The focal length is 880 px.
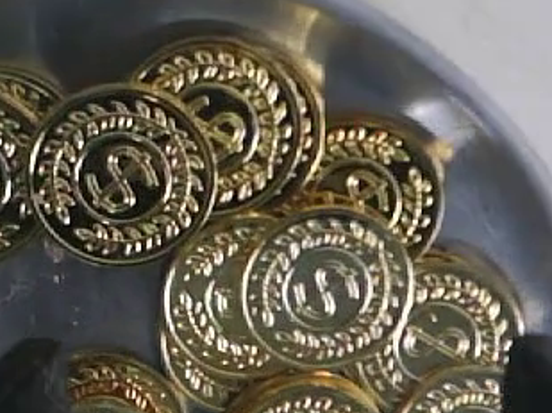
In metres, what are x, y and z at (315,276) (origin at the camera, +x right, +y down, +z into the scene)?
(0.007, 0.013, 0.168)

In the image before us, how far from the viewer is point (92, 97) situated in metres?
0.155

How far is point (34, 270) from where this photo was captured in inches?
6.53

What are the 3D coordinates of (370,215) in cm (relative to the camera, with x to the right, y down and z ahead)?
(1.8, 0.2, 16.7)

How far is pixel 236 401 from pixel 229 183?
44 mm

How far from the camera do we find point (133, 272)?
0.543 feet

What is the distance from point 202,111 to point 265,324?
0.140 feet

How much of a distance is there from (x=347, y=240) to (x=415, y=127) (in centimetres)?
2.5

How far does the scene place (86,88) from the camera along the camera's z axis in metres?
0.157

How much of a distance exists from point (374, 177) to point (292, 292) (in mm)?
27

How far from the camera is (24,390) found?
0.100m

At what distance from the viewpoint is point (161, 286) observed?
0.167 metres

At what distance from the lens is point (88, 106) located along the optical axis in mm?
155

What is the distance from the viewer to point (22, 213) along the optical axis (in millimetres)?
159

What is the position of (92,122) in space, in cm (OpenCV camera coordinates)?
(-3.2, -1.5, 15.5)

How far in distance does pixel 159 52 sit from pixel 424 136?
2.07 inches

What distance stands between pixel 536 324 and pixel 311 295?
1.91 inches

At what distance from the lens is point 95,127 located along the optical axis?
0.155 meters
